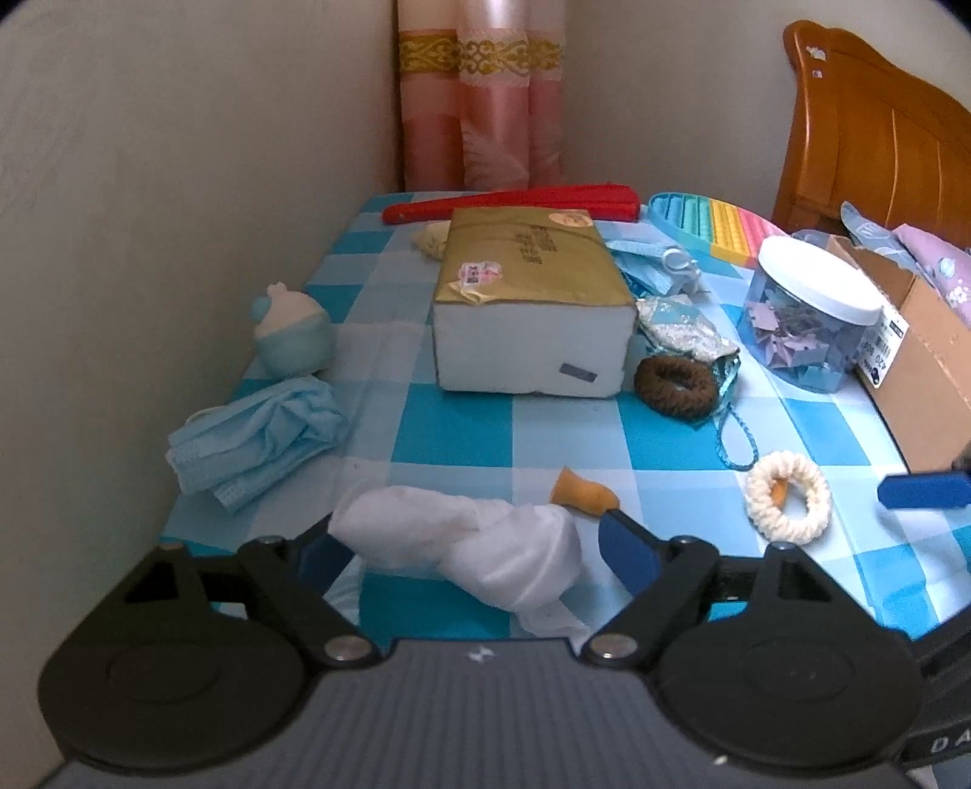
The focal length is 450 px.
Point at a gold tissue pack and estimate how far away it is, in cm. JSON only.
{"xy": [528, 303], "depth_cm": 19.8}
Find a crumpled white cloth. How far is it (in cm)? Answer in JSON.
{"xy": [474, 546], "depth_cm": 13.1}
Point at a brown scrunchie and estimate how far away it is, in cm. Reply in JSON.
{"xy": [674, 385], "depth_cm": 22.3}
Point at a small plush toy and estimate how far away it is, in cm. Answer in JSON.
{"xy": [291, 334], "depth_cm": 22.0}
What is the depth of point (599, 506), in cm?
17.8
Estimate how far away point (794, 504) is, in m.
0.18
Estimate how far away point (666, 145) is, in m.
0.98
